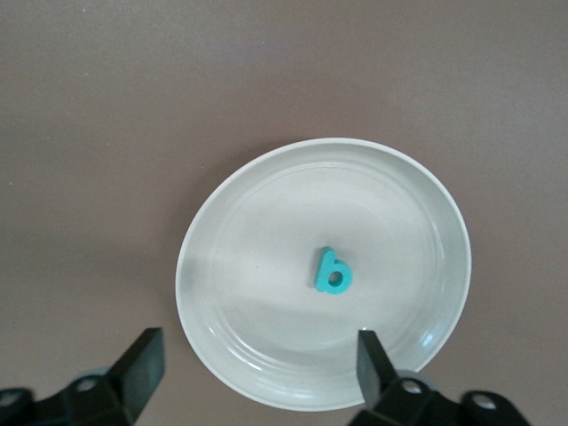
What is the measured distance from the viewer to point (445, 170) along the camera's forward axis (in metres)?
0.239

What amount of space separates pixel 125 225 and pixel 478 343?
288mm

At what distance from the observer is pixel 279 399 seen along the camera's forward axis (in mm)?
252

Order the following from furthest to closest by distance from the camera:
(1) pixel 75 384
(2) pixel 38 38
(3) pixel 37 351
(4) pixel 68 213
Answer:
(3) pixel 37 351 → (4) pixel 68 213 → (2) pixel 38 38 → (1) pixel 75 384

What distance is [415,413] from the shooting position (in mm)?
95

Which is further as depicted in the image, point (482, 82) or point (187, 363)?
point (187, 363)

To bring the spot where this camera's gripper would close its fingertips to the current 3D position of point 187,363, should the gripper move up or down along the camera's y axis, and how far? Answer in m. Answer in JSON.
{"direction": "down", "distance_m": 0.054}

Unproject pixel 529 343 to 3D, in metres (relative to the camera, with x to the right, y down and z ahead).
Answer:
(0.203, 0.107, 0.284)

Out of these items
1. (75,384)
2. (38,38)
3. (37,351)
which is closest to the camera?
(75,384)

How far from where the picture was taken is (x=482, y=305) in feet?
0.887

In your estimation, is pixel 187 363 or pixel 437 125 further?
pixel 187 363

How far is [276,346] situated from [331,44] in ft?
0.698

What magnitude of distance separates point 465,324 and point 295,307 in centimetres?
14.1

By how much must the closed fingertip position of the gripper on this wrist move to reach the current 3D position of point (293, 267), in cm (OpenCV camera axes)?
(1.6, -2.2, 7.9)

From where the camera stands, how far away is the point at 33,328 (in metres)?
0.244

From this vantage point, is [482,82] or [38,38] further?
[482,82]

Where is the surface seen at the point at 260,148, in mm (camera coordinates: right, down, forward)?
(-17, -43, 224)

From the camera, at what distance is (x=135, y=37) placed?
0.660 feet

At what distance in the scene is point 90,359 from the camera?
0.833 ft

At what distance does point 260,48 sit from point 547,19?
185mm

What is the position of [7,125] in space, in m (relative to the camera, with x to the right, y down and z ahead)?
(-0.170, -0.054, 0.208)

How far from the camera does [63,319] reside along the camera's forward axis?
0.244 meters

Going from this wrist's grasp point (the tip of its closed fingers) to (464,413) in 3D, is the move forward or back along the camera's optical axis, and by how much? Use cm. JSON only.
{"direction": "back", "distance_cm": 6.6}

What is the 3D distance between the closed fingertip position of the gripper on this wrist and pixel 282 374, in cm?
11.4

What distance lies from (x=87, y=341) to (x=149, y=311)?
0.172 ft

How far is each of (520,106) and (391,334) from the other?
185 millimetres

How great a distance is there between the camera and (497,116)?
0.232m
